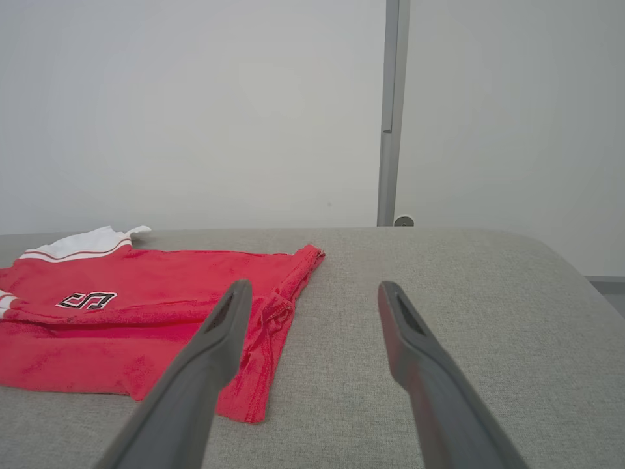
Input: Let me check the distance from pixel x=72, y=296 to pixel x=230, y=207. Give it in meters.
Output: 0.37 m
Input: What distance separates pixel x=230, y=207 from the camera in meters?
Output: 0.68 m
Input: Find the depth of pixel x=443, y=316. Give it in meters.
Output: 0.30 m
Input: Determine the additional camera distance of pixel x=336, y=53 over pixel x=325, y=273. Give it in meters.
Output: 0.18 m
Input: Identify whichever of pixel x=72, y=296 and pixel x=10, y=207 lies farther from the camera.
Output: pixel x=10, y=207
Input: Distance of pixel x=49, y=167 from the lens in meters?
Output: 0.65 m
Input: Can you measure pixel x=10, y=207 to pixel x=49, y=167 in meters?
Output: 0.16 m
